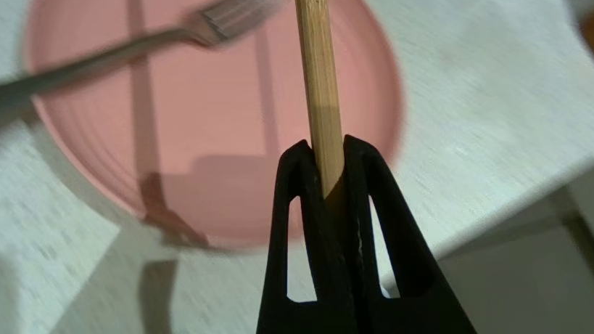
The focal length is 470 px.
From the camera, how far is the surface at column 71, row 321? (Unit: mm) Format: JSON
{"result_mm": 199}

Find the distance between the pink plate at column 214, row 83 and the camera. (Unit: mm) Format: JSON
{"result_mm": 263}

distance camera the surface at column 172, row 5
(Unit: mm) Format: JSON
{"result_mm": 269}

